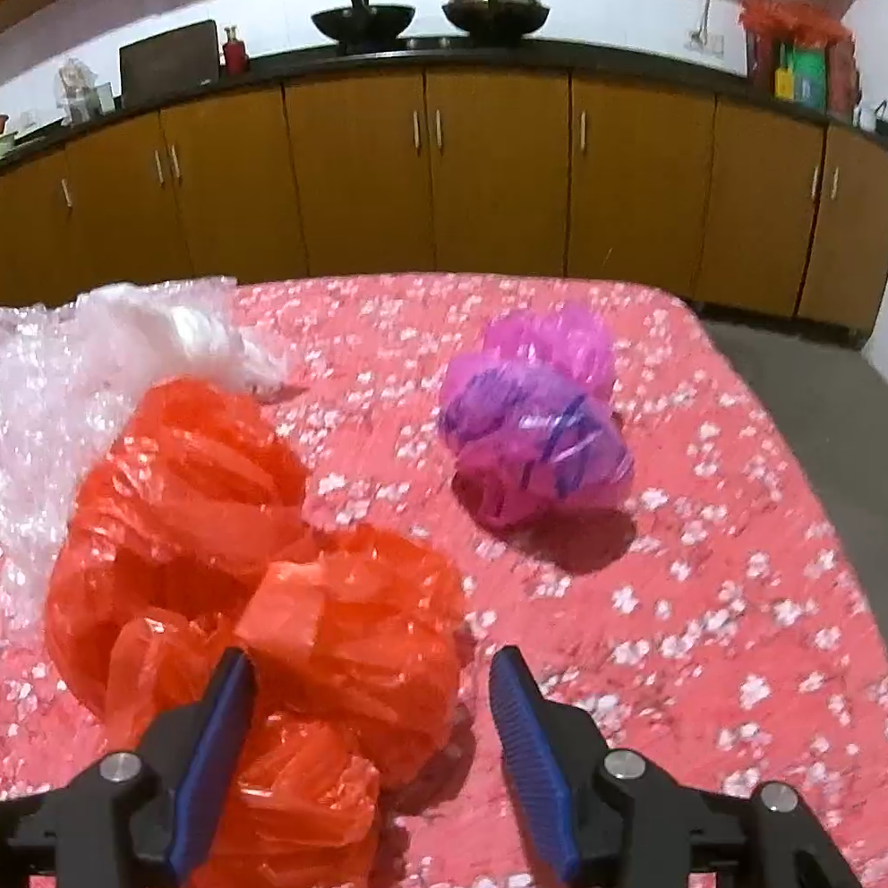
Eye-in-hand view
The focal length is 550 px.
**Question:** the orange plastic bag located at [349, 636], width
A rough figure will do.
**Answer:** 47 mm

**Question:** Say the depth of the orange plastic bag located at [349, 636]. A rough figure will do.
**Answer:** 105 mm

